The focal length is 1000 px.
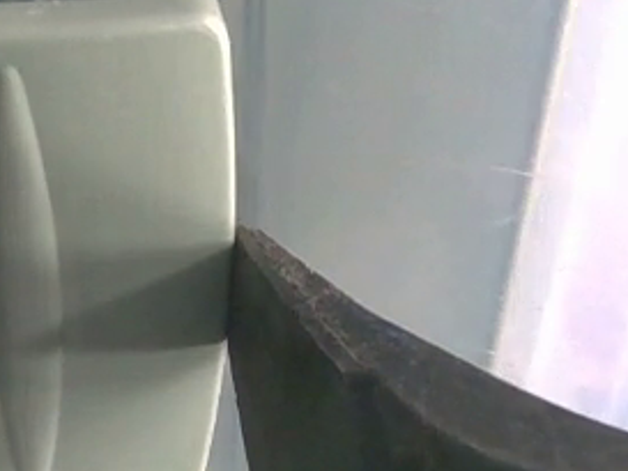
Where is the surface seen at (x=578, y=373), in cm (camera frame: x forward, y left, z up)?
(19.3, -4.3, -2.3)

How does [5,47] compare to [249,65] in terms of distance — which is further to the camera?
[249,65]

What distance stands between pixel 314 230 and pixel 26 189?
55 millimetres

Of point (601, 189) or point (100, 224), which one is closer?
point (100, 224)

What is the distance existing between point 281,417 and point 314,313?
0.053 feet

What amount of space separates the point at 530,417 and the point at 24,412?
0.084 meters

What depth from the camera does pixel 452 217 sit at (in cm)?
16.7

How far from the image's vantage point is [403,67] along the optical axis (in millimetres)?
154

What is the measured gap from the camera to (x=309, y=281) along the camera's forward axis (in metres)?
0.121

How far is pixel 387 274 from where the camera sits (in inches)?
6.83

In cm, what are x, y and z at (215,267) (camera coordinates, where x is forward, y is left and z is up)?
(14.1, 1.4, -0.4)

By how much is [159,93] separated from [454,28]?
49 mm

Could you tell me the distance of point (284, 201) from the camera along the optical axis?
0.163 metres

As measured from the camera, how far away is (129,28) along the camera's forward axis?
0.123m

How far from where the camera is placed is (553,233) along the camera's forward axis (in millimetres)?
172

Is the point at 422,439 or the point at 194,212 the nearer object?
the point at 422,439

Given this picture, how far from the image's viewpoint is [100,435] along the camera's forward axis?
0.151 m

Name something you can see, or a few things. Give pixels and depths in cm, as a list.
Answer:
- green latch [19, 242]: 13.1 cm
